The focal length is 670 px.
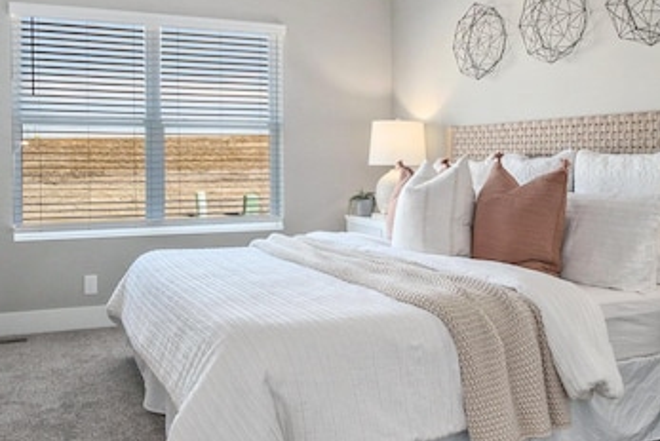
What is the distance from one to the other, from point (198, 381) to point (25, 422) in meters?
1.34

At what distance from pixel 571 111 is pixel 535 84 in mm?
332

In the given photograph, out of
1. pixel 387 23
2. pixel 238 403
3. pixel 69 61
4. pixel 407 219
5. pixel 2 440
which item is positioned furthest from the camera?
pixel 387 23

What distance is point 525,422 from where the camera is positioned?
7.24 ft

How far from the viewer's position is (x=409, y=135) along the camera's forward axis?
465 cm

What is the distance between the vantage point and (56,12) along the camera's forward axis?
4.15 meters

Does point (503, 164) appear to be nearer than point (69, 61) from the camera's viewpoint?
Yes

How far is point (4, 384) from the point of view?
327cm

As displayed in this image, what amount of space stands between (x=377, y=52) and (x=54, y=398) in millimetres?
3392

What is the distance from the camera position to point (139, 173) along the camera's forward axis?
453 centimetres

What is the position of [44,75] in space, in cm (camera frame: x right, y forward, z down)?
(-184, 421, -94)

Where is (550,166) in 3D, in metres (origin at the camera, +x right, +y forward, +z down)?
(1.06, 3.28, -0.27)

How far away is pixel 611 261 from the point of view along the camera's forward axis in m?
2.69

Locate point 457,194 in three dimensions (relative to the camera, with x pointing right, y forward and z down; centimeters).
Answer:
(58, 309, -12)

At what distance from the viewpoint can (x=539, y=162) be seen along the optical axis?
336 centimetres

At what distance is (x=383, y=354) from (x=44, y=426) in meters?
1.58

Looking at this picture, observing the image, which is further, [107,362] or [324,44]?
[324,44]

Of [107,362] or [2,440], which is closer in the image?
[2,440]

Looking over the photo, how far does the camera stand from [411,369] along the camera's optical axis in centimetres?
206

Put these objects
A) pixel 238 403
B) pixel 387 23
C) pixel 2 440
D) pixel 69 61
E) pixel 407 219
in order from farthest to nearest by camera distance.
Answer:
pixel 387 23, pixel 69 61, pixel 407 219, pixel 2 440, pixel 238 403

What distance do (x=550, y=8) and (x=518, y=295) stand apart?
2003 millimetres

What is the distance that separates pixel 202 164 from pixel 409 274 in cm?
251

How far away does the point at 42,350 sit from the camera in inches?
151
